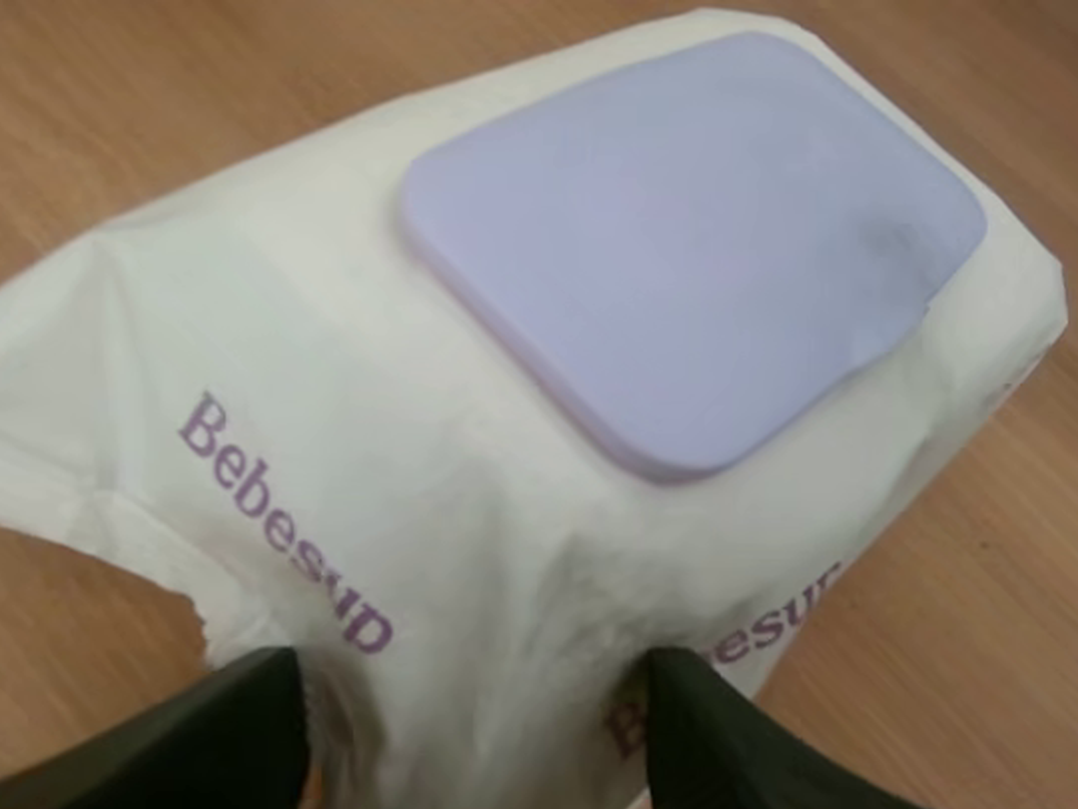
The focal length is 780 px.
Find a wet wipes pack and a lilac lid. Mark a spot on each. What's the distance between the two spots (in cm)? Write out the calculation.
Wet wipes pack: pixel (538, 374), depth ≈ 10.7 cm
Lilac lid: pixel (697, 234), depth ≈ 12.3 cm
Offset across the image ≈ 3.5 cm
Depth offset = 12.3 − 10.7 = 1.6 cm
Total distance = √(offset across the image² + depth offset²) = √(3.5² + 1.6²) = 3.8 cm
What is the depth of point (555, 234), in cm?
11.7
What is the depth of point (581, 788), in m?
0.12
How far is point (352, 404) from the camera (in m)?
0.10
